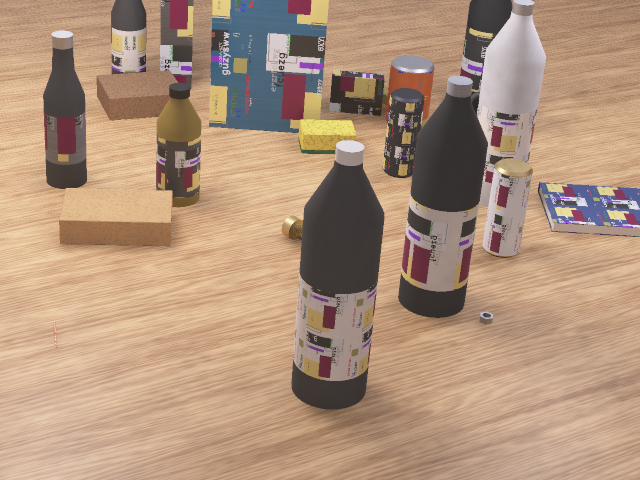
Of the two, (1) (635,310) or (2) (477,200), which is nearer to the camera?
(2) (477,200)

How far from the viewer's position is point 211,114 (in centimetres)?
208.8

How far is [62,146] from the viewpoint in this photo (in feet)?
6.014

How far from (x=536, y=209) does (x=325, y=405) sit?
2.059ft

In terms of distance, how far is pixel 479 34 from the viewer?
2166 mm

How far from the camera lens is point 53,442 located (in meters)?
1.351

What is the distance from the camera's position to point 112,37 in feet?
7.098

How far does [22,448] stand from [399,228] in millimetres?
699

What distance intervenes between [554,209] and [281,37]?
51.8cm

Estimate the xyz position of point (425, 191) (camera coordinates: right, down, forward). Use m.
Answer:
(0.130, -0.060, 1.550)

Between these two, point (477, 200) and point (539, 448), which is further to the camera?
point (477, 200)

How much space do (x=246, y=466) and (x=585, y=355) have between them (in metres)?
0.483

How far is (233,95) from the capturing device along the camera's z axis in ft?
6.796

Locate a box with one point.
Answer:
[116, 217]

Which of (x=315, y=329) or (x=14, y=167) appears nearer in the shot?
(x=315, y=329)

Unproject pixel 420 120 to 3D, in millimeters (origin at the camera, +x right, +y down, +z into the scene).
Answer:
(155, -185, 1943)

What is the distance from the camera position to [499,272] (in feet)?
5.711

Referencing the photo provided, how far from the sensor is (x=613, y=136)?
2185 mm

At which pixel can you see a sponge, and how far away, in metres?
[324,135], 2.021 metres
